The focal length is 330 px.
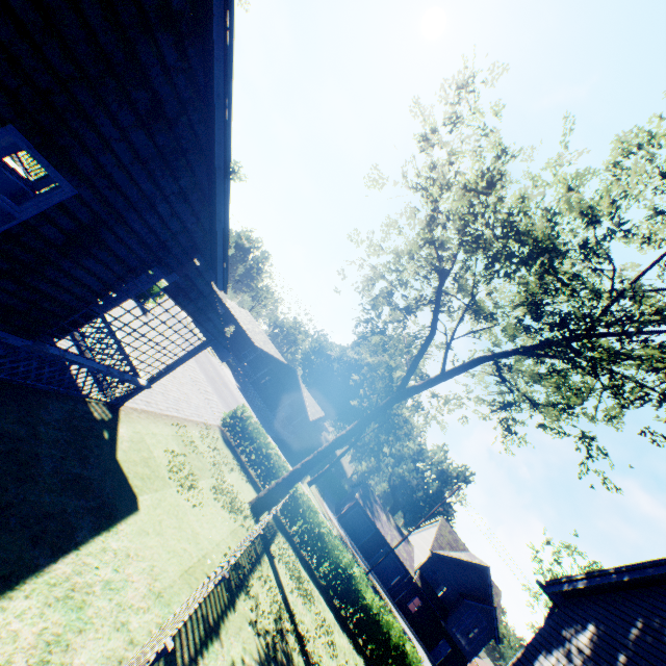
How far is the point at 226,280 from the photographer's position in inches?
291

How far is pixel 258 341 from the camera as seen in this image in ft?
161

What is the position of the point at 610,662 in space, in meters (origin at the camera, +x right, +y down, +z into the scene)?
(5.85, 6.95, 7.02)

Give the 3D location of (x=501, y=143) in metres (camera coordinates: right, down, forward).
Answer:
(7.04, -7.96, 13.95)

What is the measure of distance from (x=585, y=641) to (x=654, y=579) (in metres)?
2.14

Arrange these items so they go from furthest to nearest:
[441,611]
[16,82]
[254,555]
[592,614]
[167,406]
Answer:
[441,611] > [167,406] > [254,555] > [592,614] > [16,82]

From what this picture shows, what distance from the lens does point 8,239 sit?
454 centimetres

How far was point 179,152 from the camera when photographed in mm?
5105

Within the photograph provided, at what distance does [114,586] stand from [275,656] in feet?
18.3

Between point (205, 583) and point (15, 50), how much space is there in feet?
29.5

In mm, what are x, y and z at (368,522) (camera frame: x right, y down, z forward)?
(4451, 23543, 41281)

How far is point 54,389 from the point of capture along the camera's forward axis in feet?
25.1

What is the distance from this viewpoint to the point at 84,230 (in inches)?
201

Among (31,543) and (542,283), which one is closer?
(31,543)

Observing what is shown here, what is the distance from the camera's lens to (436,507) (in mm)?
30234

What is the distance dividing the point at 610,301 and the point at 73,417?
56.5 feet

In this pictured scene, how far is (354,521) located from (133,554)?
4014 centimetres

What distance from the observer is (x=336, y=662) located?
12.2 meters

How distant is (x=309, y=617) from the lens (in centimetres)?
1268

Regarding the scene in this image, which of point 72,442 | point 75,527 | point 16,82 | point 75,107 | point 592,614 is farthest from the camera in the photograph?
point 592,614

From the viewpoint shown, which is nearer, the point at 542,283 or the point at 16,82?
the point at 16,82

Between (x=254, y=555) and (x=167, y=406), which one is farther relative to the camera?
(x=167, y=406)

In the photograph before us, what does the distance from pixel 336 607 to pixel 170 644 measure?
15988mm
